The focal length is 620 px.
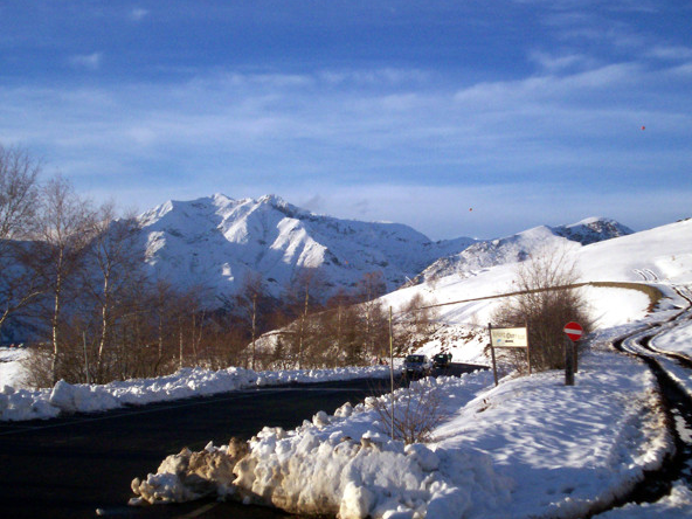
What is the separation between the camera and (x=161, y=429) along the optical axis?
1444 centimetres

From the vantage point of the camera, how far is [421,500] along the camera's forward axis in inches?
276

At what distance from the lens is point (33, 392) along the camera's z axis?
59.7ft

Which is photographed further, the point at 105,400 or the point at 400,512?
the point at 105,400

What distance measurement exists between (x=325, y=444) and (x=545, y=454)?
11.5ft

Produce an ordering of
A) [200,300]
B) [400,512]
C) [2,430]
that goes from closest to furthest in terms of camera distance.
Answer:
[400,512] → [2,430] → [200,300]

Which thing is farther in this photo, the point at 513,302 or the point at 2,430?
the point at 513,302

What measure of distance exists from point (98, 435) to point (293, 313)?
37.6 m

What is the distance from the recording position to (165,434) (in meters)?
13.7

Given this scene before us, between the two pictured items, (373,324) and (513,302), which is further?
(373,324)

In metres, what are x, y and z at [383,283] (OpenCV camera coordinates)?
(3.70, 2.36, 60.01)

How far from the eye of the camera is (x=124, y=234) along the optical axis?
32.8 m

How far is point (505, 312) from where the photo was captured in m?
28.4

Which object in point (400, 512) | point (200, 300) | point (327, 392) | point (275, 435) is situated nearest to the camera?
point (400, 512)

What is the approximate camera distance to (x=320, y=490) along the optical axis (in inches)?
296

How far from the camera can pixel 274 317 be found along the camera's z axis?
2076 inches

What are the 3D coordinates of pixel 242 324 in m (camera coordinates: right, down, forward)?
(-8.57, 5.45, 52.04)

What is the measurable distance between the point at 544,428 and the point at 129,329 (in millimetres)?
30581

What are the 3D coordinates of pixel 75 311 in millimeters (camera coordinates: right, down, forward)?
(-14530, 2845, 34125)

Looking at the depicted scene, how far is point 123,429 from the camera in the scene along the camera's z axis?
14450 millimetres

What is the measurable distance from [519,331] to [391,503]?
10.6 meters

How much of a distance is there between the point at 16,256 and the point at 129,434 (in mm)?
18107

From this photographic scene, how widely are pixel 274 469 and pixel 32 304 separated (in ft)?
81.8
